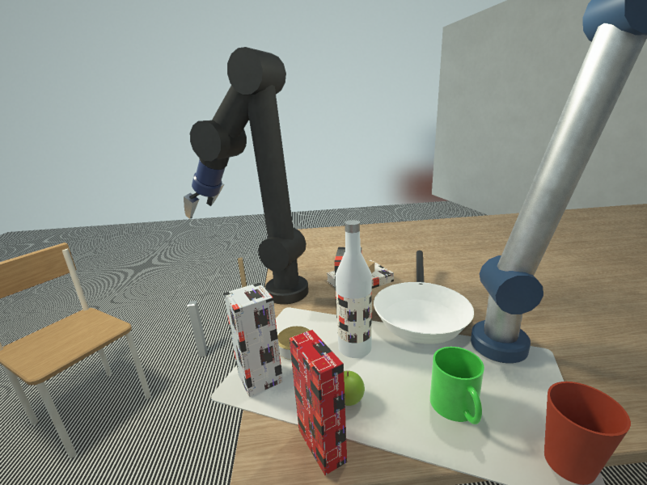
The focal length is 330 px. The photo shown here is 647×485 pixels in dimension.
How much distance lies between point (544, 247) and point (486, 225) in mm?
933

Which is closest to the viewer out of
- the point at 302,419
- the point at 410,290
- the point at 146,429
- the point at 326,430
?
the point at 326,430

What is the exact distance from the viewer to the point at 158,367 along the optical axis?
2.059 m

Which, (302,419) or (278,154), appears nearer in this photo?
(302,419)

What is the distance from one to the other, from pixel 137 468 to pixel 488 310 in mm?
1624

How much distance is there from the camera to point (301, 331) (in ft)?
2.543

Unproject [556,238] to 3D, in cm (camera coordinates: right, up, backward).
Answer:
(92.3, 1.8, -132.5)

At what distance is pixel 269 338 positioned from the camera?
63.0 centimetres

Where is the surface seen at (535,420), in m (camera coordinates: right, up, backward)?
(0.361, -0.303, -0.568)

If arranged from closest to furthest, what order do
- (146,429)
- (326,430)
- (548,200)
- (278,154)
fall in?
(326,430) < (548,200) < (278,154) < (146,429)

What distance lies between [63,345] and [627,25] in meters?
2.125

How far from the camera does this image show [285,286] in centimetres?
96.9

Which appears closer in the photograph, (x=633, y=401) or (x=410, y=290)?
(x=633, y=401)

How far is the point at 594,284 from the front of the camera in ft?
3.218

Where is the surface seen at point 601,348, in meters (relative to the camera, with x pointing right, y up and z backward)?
(0.604, -0.231, -0.726)

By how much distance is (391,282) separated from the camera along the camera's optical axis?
105.3cm

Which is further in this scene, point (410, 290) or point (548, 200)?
point (410, 290)

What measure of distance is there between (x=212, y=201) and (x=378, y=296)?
1.963 ft

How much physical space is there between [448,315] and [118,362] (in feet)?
7.001

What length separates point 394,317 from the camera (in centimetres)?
86.4

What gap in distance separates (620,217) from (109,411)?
2.680m

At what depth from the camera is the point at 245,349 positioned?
24.00 inches

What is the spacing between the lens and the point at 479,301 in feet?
3.043
